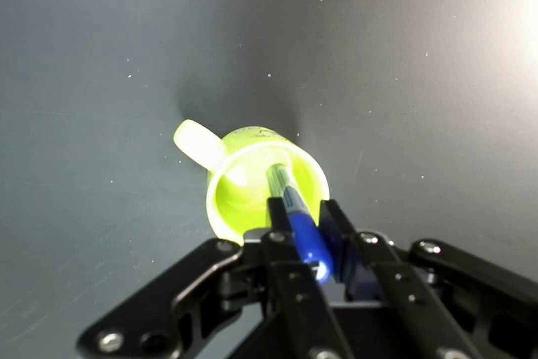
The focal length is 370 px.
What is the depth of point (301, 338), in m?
0.074
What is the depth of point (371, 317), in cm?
9.2
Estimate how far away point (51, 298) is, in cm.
36.3
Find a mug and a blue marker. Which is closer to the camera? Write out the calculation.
Mug: pixel (246, 142), depth ≈ 25.2 cm
Blue marker: pixel (306, 237), depth ≈ 15.0 cm
Comparison: 15.0 < 25.2
Answer: blue marker
